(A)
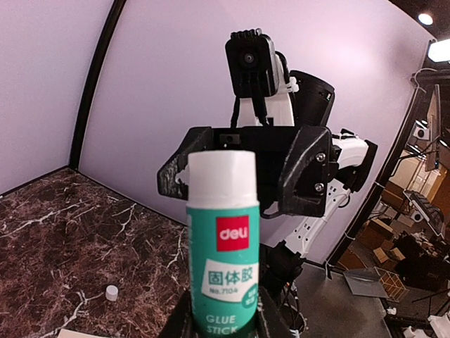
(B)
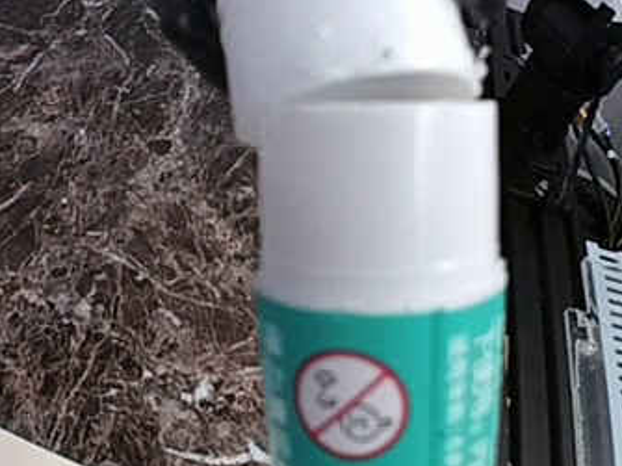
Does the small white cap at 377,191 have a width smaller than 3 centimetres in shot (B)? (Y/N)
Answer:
Y
